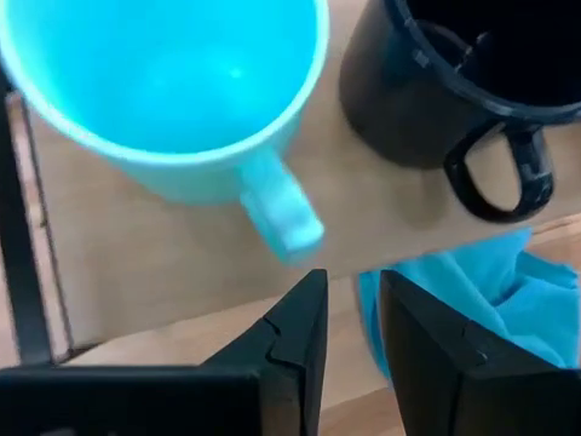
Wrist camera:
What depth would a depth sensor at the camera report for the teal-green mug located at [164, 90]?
190 millimeters
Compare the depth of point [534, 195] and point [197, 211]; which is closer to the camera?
Point [534, 195]
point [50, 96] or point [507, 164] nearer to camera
Point [50, 96]
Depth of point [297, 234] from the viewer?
117 millimeters
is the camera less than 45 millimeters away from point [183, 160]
No
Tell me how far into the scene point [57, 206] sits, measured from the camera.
188 millimeters
